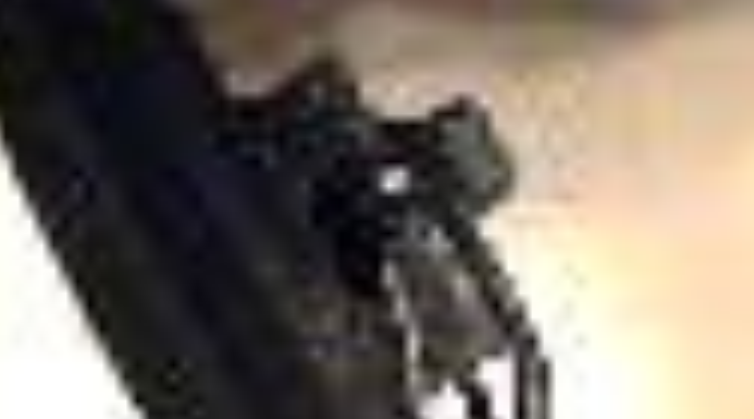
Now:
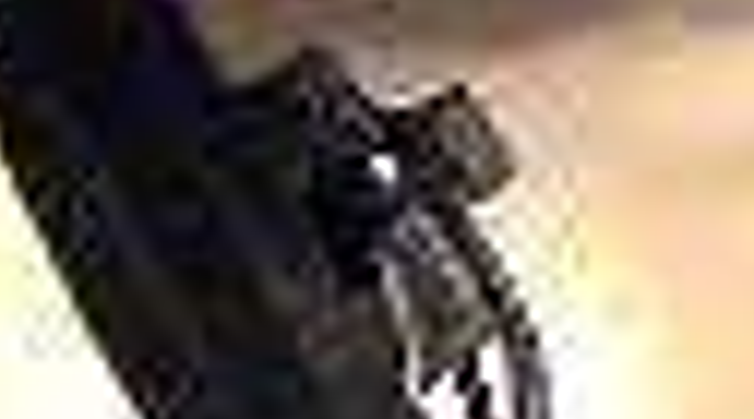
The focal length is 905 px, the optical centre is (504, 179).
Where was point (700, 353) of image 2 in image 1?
[731, 377]
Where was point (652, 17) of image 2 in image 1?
[679, 5]
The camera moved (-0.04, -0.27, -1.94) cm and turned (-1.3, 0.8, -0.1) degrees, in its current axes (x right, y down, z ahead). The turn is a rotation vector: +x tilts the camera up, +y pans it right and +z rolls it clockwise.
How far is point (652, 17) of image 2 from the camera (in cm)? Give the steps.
Same point in image 1: (679, 5)
Lens distortion: small
Without the rotation = (679, 5) rotated by (1.3, -0.8, 0.1) degrees = (667, -16)
Disparity in y = -16 - 17 = -33 px
Pixels from centre = -16 - 179 = -195 px
Depth = (focal length · move down - pixels from centre · move ahead) / disparity = (905 · (-0.27) - (-195) · (-1.94)) / (-33) = (-244.35 - 378.3) / (-33) = -622.65 / (-33) = 18.9 cm
